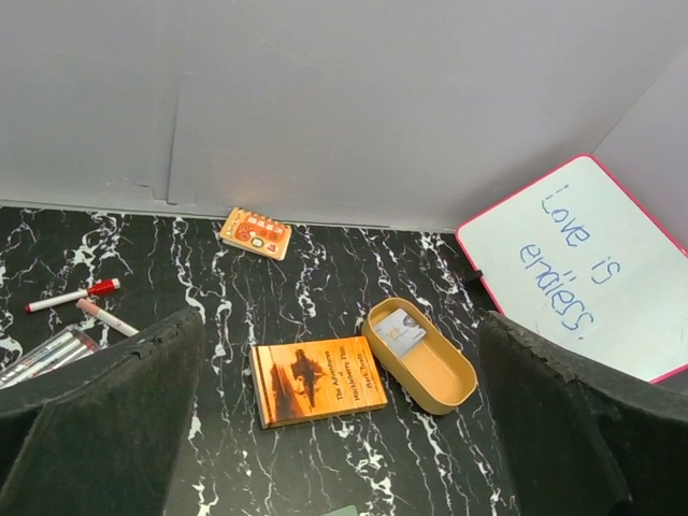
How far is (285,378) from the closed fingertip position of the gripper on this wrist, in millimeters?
494

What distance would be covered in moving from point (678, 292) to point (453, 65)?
498 millimetres

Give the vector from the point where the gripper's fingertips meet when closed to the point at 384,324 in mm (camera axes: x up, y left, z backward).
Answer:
(-84, -64, -575)

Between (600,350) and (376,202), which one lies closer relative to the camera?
(600,350)

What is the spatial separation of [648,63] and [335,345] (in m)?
0.724

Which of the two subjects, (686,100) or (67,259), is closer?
(67,259)

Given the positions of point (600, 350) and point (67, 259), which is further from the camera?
point (600, 350)

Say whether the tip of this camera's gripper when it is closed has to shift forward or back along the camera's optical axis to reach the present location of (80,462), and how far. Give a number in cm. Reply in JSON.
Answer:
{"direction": "back", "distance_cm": 7.0}

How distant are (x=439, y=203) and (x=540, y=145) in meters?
0.220

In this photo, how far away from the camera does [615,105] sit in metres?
0.855

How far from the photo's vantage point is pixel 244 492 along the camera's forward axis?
1.729ft

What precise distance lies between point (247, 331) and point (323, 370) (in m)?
0.122

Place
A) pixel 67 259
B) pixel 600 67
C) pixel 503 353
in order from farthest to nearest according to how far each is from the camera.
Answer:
pixel 600 67 > pixel 67 259 > pixel 503 353

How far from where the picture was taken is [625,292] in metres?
0.749

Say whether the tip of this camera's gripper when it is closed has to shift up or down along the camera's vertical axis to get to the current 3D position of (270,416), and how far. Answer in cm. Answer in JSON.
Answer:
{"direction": "down", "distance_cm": 17.8}

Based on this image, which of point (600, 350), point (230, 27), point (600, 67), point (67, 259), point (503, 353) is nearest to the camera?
point (503, 353)

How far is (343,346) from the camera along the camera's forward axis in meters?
0.678

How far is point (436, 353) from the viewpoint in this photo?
74.2 centimetres

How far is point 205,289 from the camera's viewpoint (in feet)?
2.266

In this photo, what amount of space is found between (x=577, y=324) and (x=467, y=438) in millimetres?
276

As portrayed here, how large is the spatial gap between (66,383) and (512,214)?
91.1 cm

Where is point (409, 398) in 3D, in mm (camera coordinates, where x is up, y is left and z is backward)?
(-208, -96, -684)

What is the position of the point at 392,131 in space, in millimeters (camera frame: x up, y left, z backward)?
(212, -83, -785)

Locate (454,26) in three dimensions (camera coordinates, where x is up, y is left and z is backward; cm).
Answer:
(33.4, -15.9, -66.9)

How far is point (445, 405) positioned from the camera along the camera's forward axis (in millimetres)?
650

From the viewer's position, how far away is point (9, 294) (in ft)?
1.931

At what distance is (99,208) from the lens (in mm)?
724
